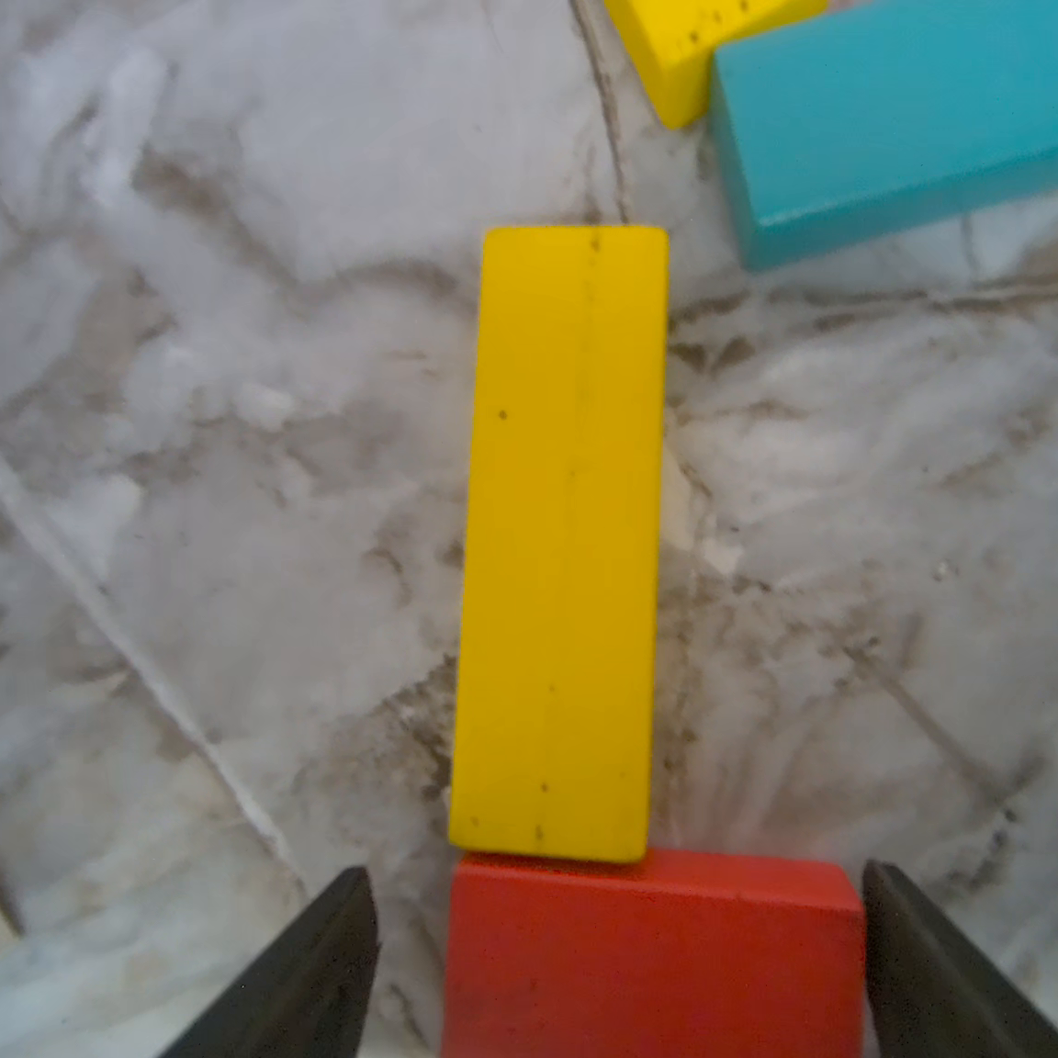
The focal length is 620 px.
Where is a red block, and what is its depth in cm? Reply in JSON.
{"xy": [667, 977], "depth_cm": 8.7}
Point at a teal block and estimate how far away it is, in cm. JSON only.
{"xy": [894, 112], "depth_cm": 9.4}
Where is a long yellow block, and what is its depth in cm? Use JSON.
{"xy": [673, 55], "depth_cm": 9.8}
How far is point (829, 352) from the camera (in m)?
0.106
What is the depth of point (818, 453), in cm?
10.5
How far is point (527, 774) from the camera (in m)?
0.092
